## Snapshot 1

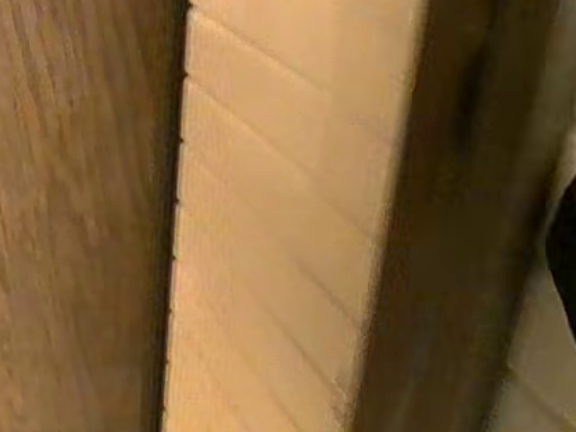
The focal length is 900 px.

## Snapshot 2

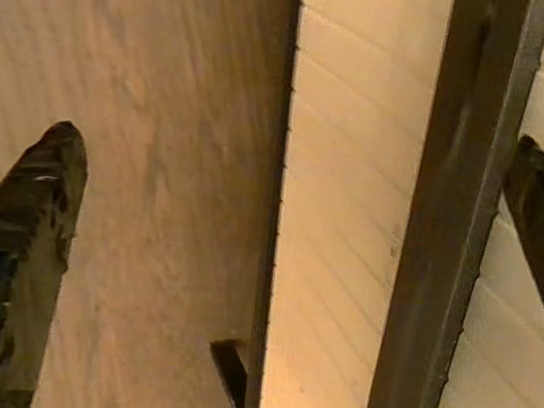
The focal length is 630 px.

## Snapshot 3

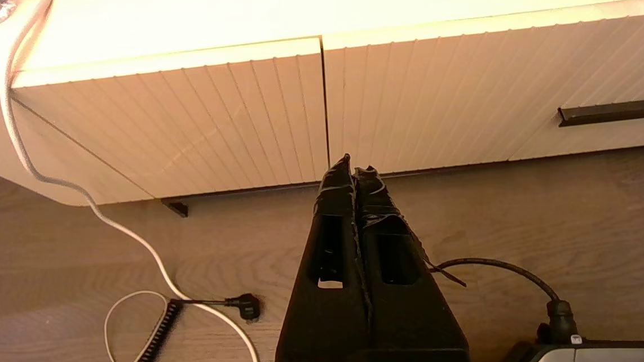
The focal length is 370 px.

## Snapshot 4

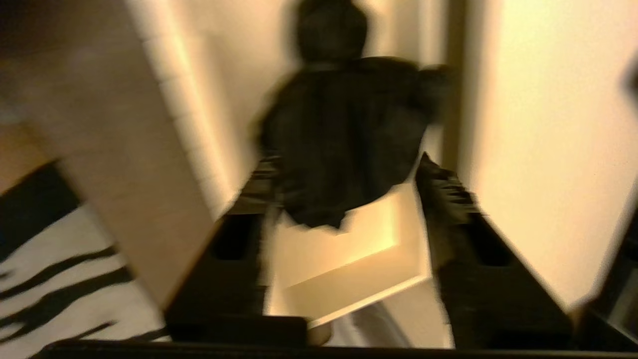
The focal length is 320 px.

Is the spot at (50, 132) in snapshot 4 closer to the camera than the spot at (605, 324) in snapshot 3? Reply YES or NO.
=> YES
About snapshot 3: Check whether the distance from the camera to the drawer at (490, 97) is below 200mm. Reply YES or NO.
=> NO
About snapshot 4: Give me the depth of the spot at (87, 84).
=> 496mm
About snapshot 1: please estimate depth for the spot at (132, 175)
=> 425mm
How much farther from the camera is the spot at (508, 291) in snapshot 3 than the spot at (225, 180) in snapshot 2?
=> 209mm
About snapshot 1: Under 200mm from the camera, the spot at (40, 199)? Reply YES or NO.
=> NO
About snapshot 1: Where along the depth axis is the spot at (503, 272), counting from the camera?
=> 145mm
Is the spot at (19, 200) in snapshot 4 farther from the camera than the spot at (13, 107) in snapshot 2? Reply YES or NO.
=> YES
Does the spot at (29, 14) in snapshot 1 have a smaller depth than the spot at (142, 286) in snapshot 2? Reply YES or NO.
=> YES
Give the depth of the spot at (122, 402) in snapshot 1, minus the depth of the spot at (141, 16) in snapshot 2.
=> 80mm
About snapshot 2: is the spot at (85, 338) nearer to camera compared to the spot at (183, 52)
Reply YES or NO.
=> NO
